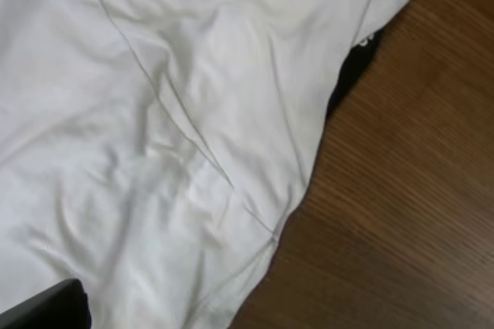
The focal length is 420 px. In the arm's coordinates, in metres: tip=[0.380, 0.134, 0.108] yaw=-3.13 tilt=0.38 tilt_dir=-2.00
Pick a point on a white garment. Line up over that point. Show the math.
White garment: at (115, 47)
Spot straight below the gripper: (255, 198)
Gap right in the picture ~ -0.056 m
Gap up in the picture ~ 0.065 m
Picture right, in the arm's axes = (cos(yaw), sin(yaw)) = (cos(-3.13), sin(-3.13)) = (-1.000, -0.012)
Picture up, in the arm's axes = (-sin(yaw), cos(yaw)) = (0.012, -1.000)
Move = gap right * picture right + gap up * picture up = -0.056 * (-1.000, -0.012) + 0.065 * (0.012, -1.000) = (0.057, -0.064) m
New position = tip + move = (0.380, 0.134) + (0.057, -0.064) = (0.437, 0.070) m
Distance to move = sqrt(0.057**2 + (-0.064)**2) = 0.086 m
Lined up before the move (within 0.02 m)? 0.086 >= 0.02, so no
